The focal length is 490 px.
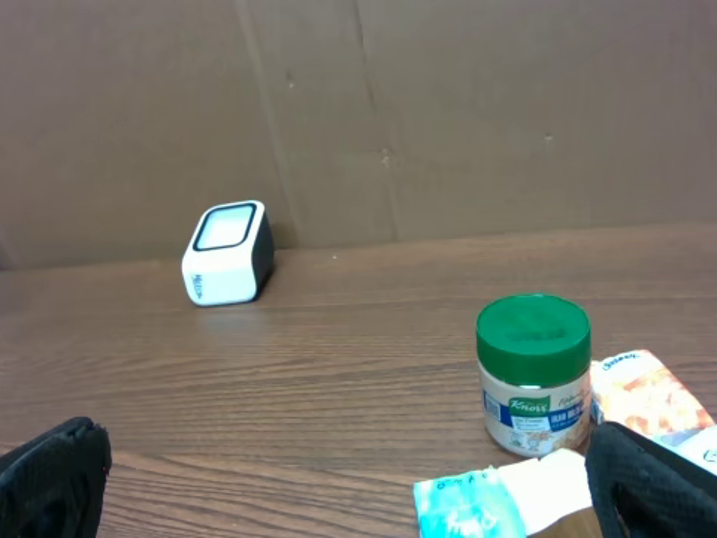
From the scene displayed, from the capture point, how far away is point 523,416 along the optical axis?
0.932 feet

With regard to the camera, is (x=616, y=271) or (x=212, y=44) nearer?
(x=616, y=271)

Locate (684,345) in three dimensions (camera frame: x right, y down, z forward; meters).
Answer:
(0.245, 0.058, 0.362)

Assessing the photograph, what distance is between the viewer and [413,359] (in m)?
0.41

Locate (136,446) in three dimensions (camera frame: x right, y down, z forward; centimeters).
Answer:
(-17.6, 14.1, 38.3)

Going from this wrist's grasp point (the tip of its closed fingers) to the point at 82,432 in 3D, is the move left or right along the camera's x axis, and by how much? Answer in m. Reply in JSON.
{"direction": "left", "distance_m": 0.050}

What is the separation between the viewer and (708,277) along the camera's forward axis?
43.3 centimetres

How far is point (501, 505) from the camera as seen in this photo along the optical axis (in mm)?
245

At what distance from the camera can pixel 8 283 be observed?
2.701 ft

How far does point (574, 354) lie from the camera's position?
0.27 meters

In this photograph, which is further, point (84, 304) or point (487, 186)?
point (84, 304)

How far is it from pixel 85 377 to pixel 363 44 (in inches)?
18.31

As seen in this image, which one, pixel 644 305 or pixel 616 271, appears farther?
pixel 616 271

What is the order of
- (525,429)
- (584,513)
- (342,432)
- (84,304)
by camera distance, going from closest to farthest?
(584,513) < (525,429) < (342,432) < (84,304)

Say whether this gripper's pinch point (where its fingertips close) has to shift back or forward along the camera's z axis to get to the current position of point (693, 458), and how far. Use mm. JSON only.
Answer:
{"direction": "forward", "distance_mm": 127}

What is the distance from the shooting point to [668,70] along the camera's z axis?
47.4cm

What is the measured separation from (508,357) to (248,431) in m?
0.21

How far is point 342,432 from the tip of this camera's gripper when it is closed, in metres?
0.27

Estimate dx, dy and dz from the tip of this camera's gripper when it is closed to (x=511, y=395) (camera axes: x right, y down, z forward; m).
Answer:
(0.089, 0.039, 0.186)

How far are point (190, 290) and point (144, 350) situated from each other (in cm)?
8.8

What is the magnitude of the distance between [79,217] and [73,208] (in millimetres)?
17

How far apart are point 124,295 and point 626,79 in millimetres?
664

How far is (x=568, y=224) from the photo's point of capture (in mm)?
574

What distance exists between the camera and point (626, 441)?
3.26 inches

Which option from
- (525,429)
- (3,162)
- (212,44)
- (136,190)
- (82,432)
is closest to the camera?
(82,432)

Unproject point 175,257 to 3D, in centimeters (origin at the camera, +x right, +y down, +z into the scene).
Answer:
(-29.1, -1.8, 76.9)

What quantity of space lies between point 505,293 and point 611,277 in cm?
10.1
